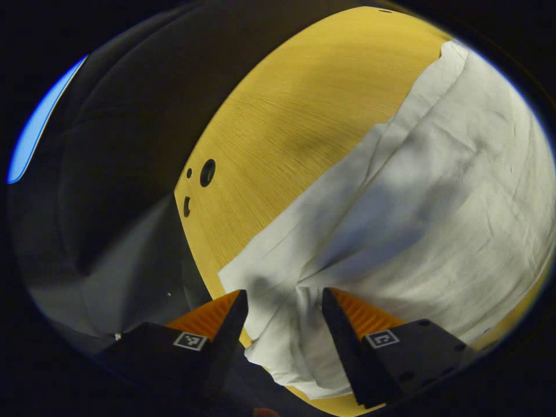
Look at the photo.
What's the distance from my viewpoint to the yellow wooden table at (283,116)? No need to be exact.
That's 21 centimeters.

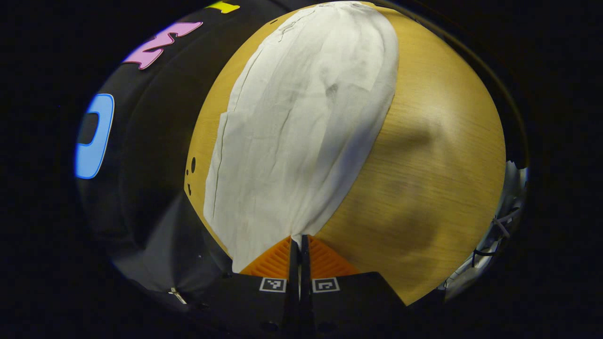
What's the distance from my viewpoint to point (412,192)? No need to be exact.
That's 9 centimeters.

